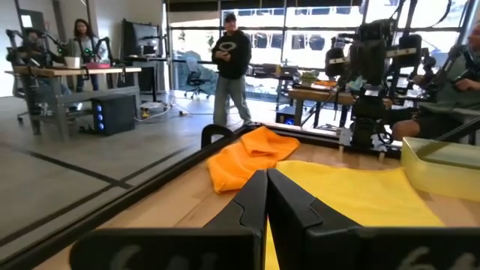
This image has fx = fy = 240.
fingers to the yellow towel at 372,196 forward along the approach axis: 0.308 m.
end effector aim correction toward the yellow towel at 372,196: 0.242 m to the right, 0.212 m down.
